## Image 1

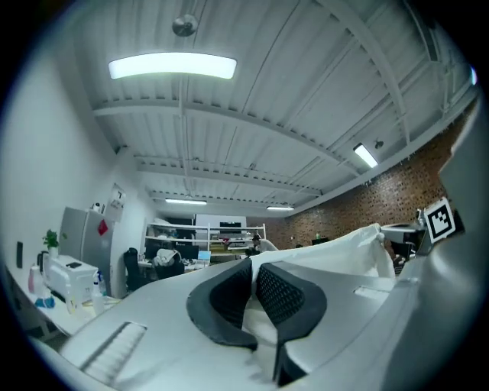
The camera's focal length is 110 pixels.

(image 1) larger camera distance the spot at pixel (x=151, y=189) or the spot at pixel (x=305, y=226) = spot at pixel (x=305, y=226)
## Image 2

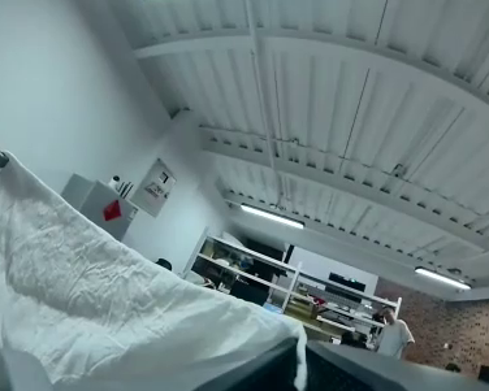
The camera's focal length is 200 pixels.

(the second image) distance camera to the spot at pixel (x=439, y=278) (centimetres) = 191
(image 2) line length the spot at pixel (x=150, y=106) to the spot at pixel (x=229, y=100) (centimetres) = 91
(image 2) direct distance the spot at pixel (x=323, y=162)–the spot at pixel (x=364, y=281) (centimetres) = 305
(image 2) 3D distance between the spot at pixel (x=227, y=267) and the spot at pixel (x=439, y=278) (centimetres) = 377
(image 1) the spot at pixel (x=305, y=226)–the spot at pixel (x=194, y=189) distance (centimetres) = 430
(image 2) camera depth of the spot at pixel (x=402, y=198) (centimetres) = 184
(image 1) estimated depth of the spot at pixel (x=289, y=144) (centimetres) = 190
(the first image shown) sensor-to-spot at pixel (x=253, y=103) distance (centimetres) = 123
